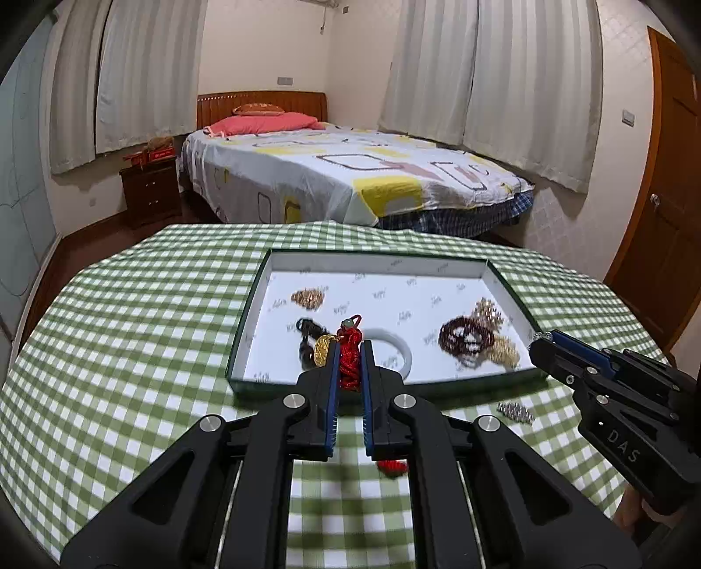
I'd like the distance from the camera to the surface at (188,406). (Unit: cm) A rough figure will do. 19 cm.
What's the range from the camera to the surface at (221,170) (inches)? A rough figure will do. 43 in.
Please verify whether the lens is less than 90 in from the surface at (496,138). Yes.
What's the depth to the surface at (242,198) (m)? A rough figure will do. 0.96 m.
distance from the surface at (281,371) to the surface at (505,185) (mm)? 1364 mm.
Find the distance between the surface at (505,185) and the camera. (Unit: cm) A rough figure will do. 114 cm.
